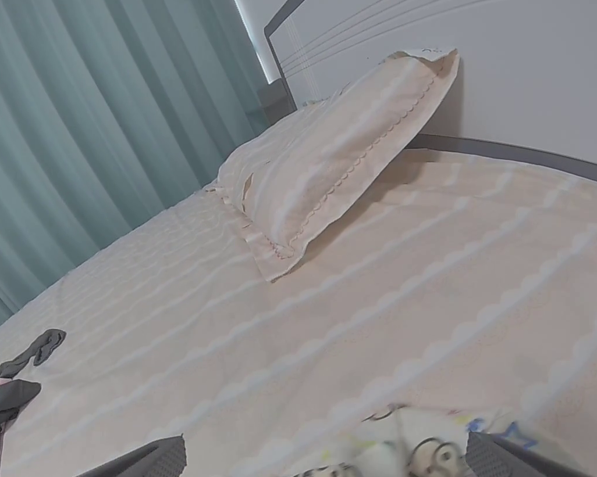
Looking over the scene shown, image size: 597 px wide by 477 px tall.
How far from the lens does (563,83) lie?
273 millimetres

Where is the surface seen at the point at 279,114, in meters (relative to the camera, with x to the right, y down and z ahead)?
(-0.086, -0.546, 1.310)

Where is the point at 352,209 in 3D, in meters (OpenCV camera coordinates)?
(0.081, -0.045, 0.460)

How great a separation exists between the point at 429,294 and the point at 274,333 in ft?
0.509

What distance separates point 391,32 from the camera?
52.1cm

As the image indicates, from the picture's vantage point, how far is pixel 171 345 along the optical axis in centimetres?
34.1

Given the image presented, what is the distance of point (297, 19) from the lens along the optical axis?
81.2 cm

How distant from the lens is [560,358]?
0.154 m

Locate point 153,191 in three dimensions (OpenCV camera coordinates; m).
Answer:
(-0.698, -0.242, 1.407)

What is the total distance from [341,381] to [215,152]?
4.796 feet

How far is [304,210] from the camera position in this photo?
41.9cm

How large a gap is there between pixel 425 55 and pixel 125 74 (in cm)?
131.5

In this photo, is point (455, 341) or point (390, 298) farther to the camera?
point (390, 298)

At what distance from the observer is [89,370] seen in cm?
37.0

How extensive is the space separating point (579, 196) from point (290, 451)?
0.416 metres

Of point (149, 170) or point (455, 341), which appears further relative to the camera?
point (149, 170)

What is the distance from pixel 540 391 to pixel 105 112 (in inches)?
64.33

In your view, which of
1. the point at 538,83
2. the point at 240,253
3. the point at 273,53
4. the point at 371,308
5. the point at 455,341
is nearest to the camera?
the point at 455,341

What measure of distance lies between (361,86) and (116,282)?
0.653 metres

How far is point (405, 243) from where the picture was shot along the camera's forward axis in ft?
1.114

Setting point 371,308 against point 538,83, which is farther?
point 538,83

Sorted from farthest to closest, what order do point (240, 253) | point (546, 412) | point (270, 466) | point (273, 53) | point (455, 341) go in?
point (273, 53), point (240, 253), point (455, 341), point (270, 466), point (546, 412)

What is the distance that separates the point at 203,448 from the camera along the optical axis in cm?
20.2
